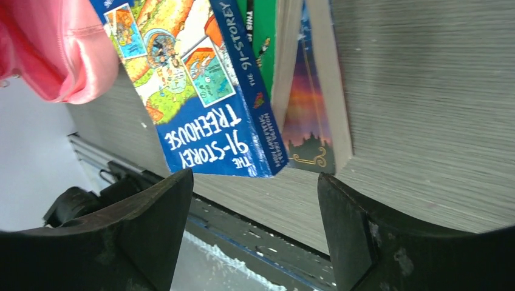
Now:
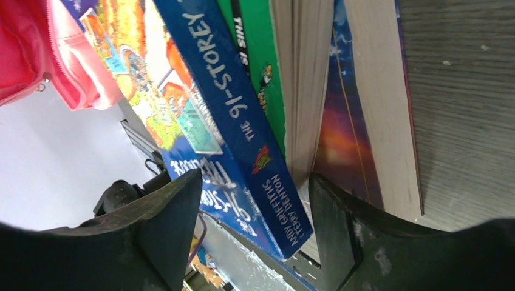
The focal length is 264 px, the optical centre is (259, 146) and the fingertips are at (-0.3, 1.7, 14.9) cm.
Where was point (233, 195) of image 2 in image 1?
[235, 132]
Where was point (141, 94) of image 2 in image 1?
[154, 71]
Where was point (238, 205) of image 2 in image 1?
[238, 141]
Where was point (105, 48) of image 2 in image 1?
[126, 36]
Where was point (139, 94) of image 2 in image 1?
[153, 71]
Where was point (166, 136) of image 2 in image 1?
[171, 106]
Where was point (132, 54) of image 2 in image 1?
[160, 35]
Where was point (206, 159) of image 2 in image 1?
[214, 108]
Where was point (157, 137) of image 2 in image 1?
[157, 113]
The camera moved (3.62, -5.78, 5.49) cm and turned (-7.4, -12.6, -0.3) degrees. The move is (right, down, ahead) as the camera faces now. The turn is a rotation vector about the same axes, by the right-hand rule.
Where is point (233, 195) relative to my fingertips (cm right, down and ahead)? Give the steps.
Match in image 1: (235, 132)
Lens distortion: small
Without the rotation = (235, 132) rotated by (7.4, 12.6, 0.3) degrees = (294, 97)
Shift in y = 97 - 195 = -98 px
Pixels from centre = 97 - 146 = -49 px
Depth = (focal length * move down - pixels from centre * move ahead) / shift = (264 * (-5.78) - (-49) * 5.49) / (-98) = (-1525.92 - (-269.01)) / (-98) = -1256.91 / (-98) = 12.8 cm
Right of the camera = (x - centre x) * depth / focal length = (233 - 259) * 12.8 / 264 = -1.3 cm
Down from the camera = (y - centre y) * depth / focal length = (195 - 146) * 12.8 / 264 = 2.4 cm
Offset = (right, down, depth) - fingertips = (-1.3, 2.4, 12.8) - (-0.3, 1.7, 14.9) = (-1.0, 0.7, -2.1) cm
Between the fingers? maybe
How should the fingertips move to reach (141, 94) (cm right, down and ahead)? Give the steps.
Match in image 1: (154, 71)
Lens distortion: small
Without the rotation = (154, 71) rotated by (7.4, 12.6, 0.3) degrees = (214, 38)
Shift in x = 214 - 141 = 73 px
Pixels from centre = 214 - 259 = -45 px
Depth = (focal length * move right - pixels from centre * move ahead) / shift = (264 * 3.62 - (-45) * 5.49) / 73 = (955.68 - (-247.05)) / 73 = 1202.73 / 73 = 16.5 cm
Right of the camera = (x - centre x) * depth / focal length = (141 - 259) * 16.5 / 264 = -7.4 cm
Down from the camera = (y - centre y) * depth / focal length = (94 - 146) * 16.5 / 264 = -3.2 cm
Offset = (right, down, depth) - fingertips = (-7.4, -3.2, 16.5) - (-0.3, 1.7, 14.9) = (-7.1, -4.9, 1.6) cm
Between the fingers? no
